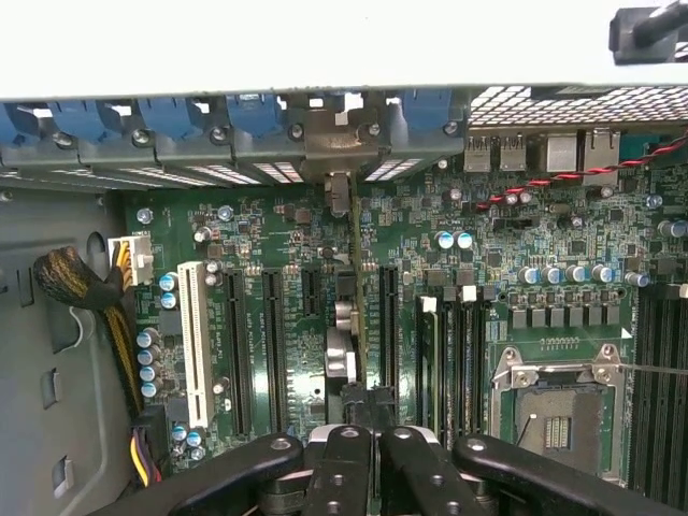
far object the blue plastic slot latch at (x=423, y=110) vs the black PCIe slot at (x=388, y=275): the black PCIe slot
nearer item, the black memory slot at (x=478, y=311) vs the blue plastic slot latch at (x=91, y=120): the blue plastic slot latch
